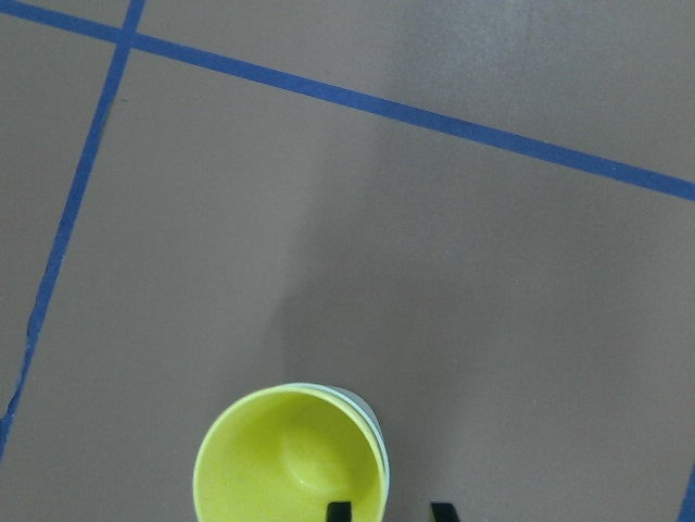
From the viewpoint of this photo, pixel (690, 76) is 0.286 m away.
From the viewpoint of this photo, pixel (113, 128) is 0.317 m away.
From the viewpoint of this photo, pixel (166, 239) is 0.311 m away.
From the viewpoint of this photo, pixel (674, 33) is 0.288 m away.
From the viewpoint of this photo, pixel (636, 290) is 0.285 m away.
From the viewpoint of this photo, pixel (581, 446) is 0.285 m away.
